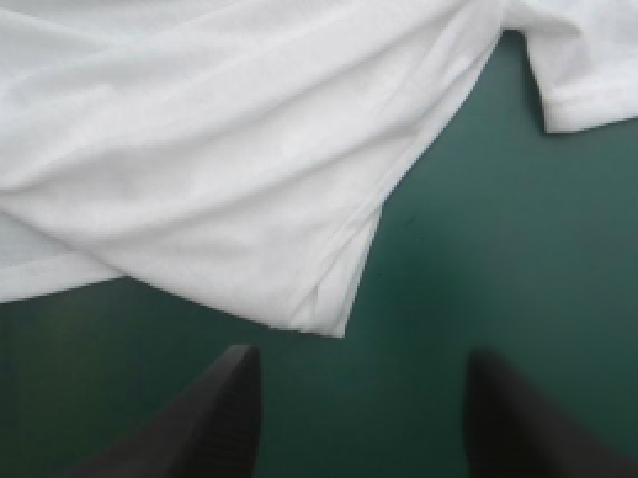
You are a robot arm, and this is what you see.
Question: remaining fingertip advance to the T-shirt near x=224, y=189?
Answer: The T-shirt near x=224, y=189 is 14.3 centimetres ahead.

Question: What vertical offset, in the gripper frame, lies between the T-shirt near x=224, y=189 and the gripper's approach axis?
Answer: Should be 0.6 centimetres up.

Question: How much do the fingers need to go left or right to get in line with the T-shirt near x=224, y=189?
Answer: I'd say 6.2 centimetres to the left.

